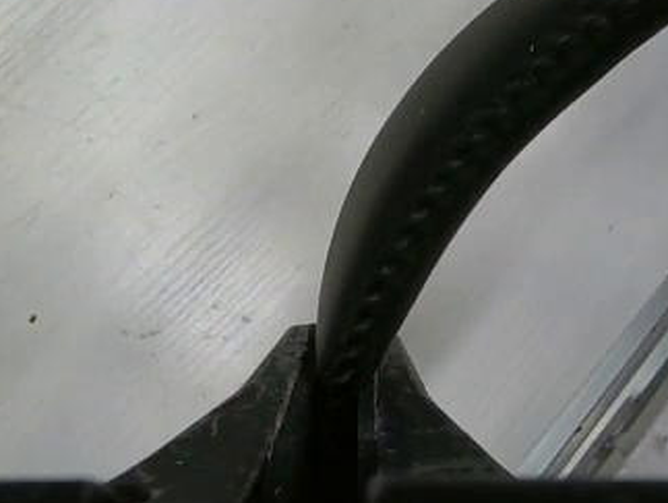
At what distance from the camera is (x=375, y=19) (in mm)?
301

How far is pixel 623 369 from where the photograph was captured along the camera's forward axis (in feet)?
1.185

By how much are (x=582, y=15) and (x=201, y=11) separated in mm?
201

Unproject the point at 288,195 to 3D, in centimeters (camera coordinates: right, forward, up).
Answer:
(-1.6, 29.3, 2.0)

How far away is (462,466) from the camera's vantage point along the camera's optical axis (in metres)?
0.083

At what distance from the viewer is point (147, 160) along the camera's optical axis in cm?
27.2

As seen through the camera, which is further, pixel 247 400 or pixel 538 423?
pixel 538 423

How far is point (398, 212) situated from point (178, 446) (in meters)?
0.040

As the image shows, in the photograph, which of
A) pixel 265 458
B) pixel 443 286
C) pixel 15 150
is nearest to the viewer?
pixel 265 458

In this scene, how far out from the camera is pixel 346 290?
4.37 inches

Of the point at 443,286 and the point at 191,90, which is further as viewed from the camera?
the point at 443,286

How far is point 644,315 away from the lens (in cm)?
36.5

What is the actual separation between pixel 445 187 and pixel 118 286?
0.190 m

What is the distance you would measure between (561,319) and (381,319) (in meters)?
0.254

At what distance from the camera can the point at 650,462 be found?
371 mm

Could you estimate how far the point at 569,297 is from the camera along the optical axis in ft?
1.139

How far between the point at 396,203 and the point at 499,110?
18 millimetres

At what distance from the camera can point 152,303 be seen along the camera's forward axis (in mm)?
277

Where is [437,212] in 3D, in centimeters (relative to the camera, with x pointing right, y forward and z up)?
(1.3, 10.5, 0.5)

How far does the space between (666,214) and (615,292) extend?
0.046m

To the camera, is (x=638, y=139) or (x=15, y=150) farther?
(x=638, y=139)

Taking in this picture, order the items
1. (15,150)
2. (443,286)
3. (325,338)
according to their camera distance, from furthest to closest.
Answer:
(443,286)
(15,150)
(325,338)

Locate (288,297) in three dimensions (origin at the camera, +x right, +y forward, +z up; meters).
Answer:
(-0.016, 0.296, -0.017)
